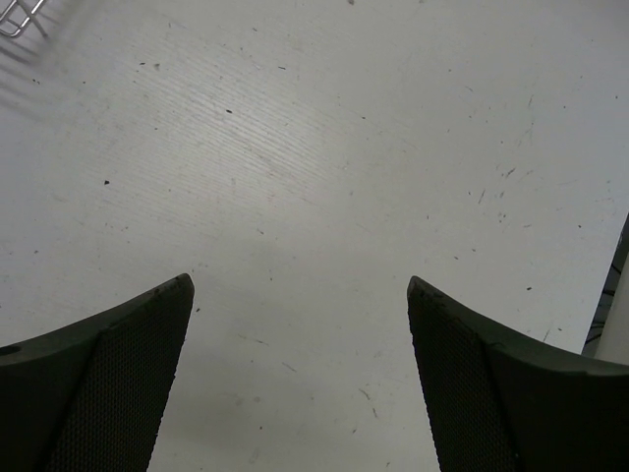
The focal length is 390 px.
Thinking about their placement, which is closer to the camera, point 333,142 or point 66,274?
point 66,274

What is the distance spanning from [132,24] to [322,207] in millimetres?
221

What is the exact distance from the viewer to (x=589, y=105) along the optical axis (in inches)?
16.72

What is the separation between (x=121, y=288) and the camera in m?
0.316

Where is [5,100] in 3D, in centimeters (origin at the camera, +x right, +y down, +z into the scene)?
(-23.9, -10.9, 29.4)

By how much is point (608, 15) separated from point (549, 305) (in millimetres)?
331

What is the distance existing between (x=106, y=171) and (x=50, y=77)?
0.083 meters

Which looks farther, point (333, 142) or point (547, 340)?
point (547, 340)

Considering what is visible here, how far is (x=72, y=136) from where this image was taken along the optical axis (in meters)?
0.306

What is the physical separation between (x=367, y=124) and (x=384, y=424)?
0.289 metres

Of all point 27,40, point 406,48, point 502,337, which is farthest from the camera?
point 406,48

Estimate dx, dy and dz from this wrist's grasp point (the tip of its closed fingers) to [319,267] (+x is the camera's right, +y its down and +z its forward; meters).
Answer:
(0.011, 0.007, 0.206)

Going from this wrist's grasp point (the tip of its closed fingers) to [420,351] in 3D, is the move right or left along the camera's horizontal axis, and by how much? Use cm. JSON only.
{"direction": "right", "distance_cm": 4.2}

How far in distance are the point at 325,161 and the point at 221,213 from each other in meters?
0.106

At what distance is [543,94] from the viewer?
1.345 ft

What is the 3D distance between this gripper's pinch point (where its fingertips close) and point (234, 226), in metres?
0.200

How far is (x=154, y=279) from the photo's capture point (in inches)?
12.68

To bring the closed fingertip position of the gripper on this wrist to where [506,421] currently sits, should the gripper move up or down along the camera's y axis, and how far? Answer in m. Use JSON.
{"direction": "down", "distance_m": 0.018}

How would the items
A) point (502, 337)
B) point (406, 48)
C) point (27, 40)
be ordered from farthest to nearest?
1. point (406, 48)
2. point (27, 40)
3. point (502, 337)

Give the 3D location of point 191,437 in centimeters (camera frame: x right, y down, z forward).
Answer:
(-10.7, 16.9, 33.2)

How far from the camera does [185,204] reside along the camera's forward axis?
1.072 ft

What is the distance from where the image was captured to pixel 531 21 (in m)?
0.405

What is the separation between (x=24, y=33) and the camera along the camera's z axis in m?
0.296

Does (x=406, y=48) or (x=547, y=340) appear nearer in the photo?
(x=406, y=48)

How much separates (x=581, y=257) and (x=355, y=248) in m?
0.267

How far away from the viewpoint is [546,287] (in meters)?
0.415

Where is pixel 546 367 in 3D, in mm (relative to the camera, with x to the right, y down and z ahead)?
(40, 22, 65)
